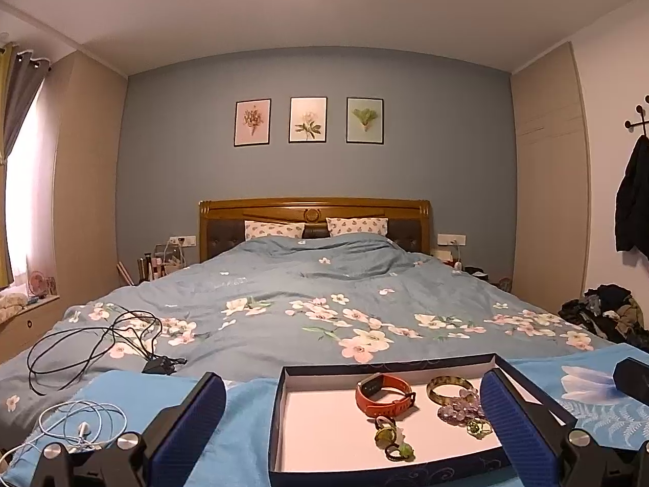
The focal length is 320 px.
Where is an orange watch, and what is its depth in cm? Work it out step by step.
Position in the image: (369, 386)
Endpoints: (355, 396), (415, 396)
Size in the image = 415 - 355 = 60 px
True size: about 6.8 cm
Distance from the camera = focal length * true size / size in the image = 320 * 6.8 / 60 = 36.3 cm
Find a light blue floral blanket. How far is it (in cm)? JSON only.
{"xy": [307, 319], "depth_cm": 74.1}
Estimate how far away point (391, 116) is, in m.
2.267
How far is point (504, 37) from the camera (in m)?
1.635
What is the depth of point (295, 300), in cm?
91.9
